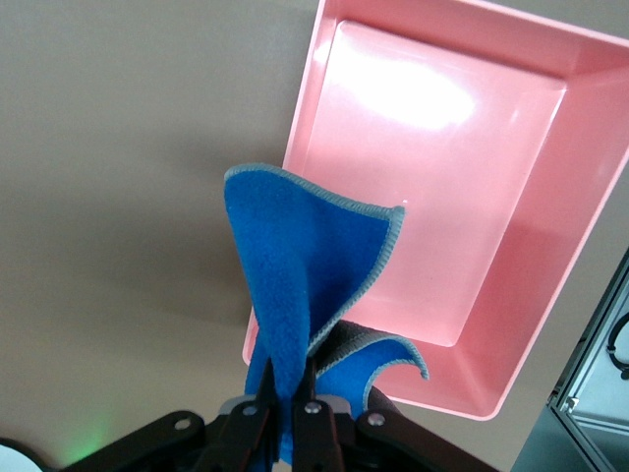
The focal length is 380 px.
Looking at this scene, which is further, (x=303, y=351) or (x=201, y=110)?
(x=201, y=110)

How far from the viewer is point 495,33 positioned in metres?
0.282

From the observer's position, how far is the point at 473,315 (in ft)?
1.387

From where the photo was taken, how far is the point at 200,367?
0.469 meters

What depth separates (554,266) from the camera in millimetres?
319

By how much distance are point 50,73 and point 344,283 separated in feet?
1.229

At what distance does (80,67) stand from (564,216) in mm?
464

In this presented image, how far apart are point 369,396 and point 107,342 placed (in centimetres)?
39.7

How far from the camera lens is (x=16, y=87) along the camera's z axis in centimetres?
37.0

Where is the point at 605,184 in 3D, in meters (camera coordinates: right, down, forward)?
(0.219, -0.040, 0.286)

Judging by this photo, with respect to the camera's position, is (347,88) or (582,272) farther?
(582,272)

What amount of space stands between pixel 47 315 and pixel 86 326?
0.048 m

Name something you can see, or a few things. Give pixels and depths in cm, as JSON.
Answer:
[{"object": "pink bin", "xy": [512, 257], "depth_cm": 37.7}, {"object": "cloth", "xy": [304, 265], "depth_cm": 17.9}]

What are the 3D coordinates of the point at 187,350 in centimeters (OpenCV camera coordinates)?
(-15.8, 13.8, 46.2)

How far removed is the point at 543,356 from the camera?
446 millimetres

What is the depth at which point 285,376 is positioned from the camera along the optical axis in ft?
0.471

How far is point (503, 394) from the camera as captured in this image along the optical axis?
350 mm

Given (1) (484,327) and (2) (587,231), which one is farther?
(1) (484,327)
